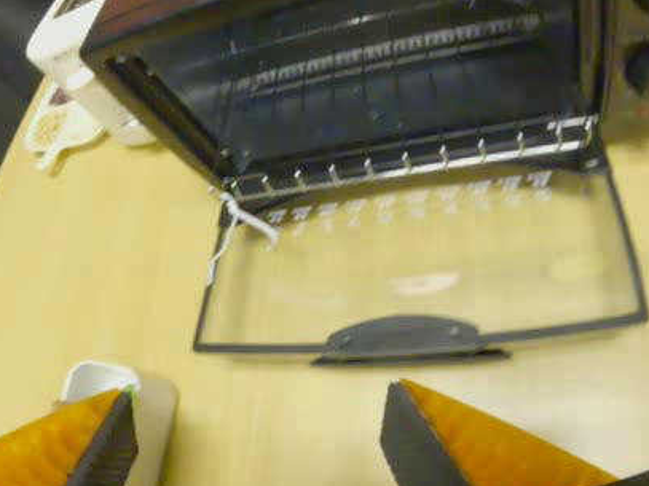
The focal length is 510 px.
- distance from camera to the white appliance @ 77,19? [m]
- roughly 0.337 meters
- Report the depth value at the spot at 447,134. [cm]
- roughly 31.8 centimeters
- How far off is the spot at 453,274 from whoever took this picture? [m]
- roughly 0.309 meters
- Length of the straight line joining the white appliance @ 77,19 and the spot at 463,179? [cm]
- roughly 32.7 centimeters
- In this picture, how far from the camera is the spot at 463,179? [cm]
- roughly 33.5 centimeters
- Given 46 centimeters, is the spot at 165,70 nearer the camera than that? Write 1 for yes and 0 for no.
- 1
